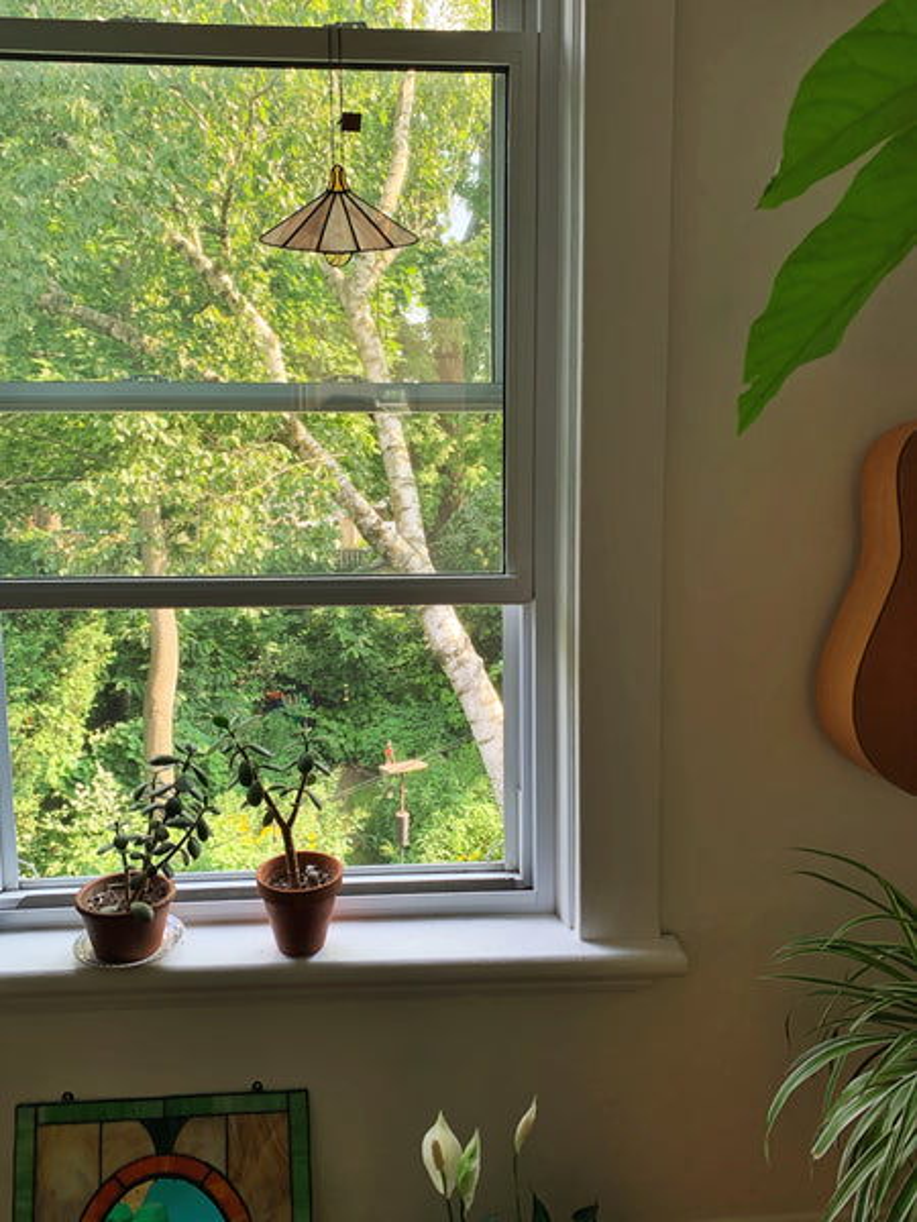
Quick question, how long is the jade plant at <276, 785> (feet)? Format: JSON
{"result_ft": 0.7}

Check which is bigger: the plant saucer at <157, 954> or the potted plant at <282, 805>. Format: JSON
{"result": "potted plant"}

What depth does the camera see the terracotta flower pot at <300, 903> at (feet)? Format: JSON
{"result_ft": 5.3}

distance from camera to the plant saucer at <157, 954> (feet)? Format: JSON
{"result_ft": 5.4}

